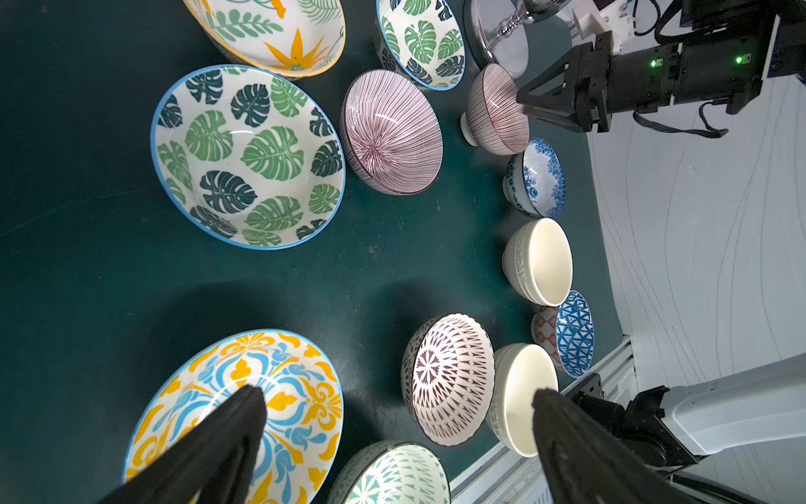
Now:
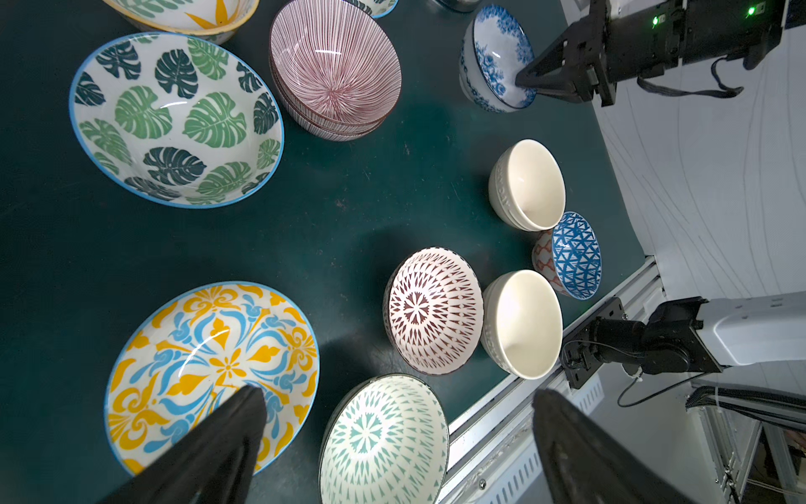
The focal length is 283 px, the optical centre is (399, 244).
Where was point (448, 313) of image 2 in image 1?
[457, 376]
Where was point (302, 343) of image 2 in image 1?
[327, 400]
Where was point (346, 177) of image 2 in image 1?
[382, 225]
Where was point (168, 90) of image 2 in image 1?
[237, 116]
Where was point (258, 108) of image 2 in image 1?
[322, 152]
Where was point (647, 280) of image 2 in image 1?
[622, 359]
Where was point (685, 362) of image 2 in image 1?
[661, 455]
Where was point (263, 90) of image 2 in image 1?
[333, 137]
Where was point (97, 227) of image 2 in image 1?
[134, 242]
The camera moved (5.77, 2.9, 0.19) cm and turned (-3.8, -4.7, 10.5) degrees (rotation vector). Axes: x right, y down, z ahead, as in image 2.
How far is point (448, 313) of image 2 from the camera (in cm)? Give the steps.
Same point in image 1: (457, 376)
Lens distortion: small
Without the rotation = (457, 376) rotated by (3.8, 4.7, -10.5) degrees = (501, 342)
Shift in x = 501 − 448 = 53 px
Pixels from centre = 501 − 399 = 102 px
Depth = (focal length × move right − pixels from centre × move ahead) / shift = (283 × 5.77 − 102 × 0.19) / 53 = (1632.91 − 19.38) / 53 = 1613.53 / 53 = 30.4 cm
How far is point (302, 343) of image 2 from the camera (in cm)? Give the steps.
Same point in image 1: (327, 400)
Lens distortion: small, but non-square pixels can throw off triangulation
Depth by eye ≈ 21.6 cm
